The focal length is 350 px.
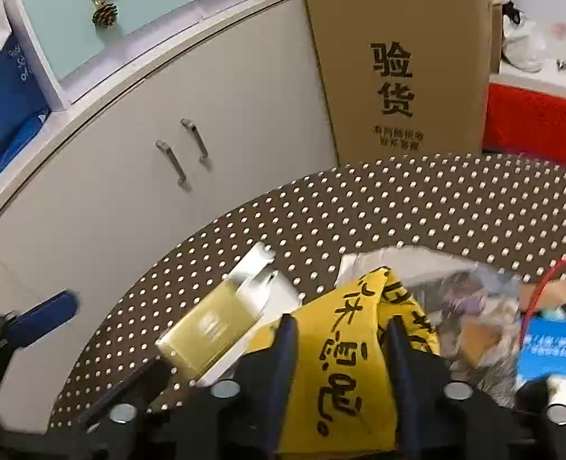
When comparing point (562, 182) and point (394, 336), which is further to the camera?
point (562, 182)

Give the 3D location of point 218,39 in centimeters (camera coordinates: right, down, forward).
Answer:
(-14.8, -39.0, 63.2)

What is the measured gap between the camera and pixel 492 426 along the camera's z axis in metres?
0.06

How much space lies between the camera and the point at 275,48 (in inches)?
30.45

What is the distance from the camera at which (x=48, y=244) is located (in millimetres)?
462

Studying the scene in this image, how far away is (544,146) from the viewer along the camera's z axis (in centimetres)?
97.8

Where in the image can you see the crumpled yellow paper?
[334, 398]

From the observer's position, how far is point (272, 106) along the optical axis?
832mm

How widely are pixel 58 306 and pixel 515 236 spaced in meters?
0.30

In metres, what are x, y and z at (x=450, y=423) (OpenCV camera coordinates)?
(0.036, 0.044, 0.063)

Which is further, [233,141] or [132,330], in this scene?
[233,141]

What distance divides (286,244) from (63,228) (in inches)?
17.11

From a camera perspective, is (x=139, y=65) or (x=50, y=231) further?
(x=139, y=65)

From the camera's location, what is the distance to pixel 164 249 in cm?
67.5

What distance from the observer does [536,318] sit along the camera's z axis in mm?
146

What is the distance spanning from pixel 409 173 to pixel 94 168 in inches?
19.18

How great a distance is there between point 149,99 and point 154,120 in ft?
0.14

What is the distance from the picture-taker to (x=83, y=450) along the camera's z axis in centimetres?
5.7
